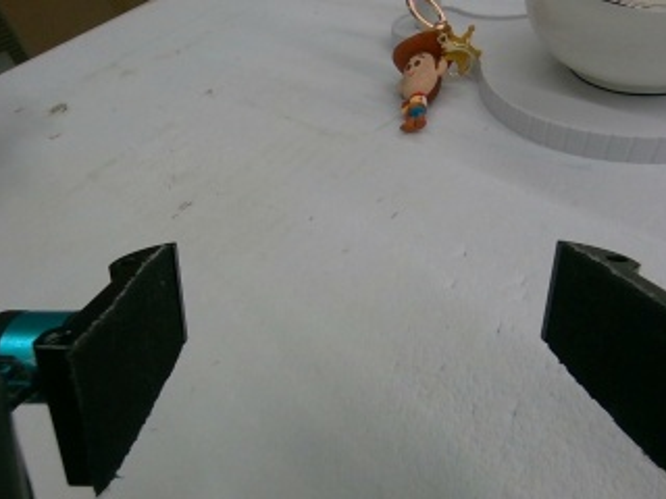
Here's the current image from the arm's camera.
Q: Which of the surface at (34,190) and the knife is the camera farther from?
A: no knife visible
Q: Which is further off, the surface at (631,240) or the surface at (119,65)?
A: the surface at (119,65)
